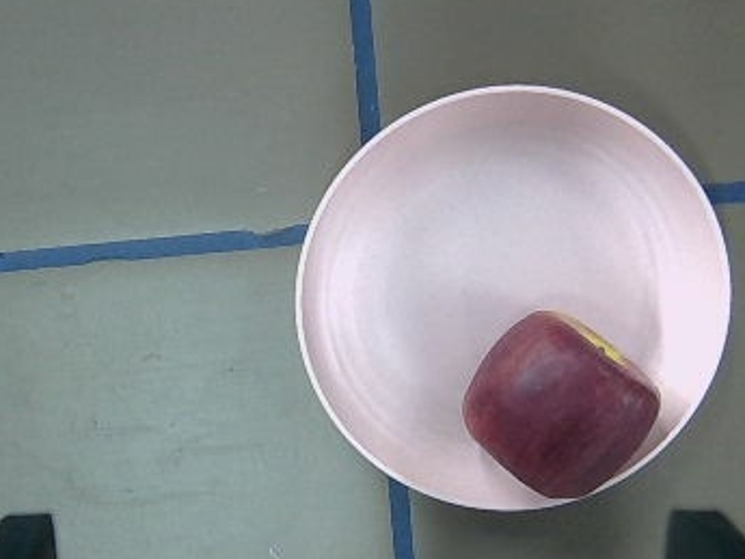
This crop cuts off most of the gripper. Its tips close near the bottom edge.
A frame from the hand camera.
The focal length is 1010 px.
How far is the apple from the end of the gripper fingers? Tell me briefly.

It's 10.7 inches.

Measure the gap from the fingertips to the plate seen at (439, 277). Tell me briefly.

13.0 inches.

